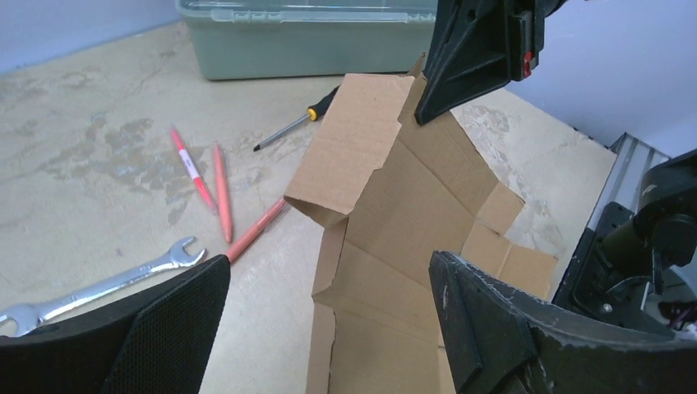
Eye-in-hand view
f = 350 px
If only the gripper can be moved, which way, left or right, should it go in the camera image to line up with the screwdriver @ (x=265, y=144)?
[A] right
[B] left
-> B
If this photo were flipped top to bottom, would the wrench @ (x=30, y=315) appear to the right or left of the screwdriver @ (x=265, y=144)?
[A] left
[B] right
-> A
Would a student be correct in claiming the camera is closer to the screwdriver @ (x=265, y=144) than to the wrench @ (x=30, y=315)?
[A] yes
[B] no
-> B
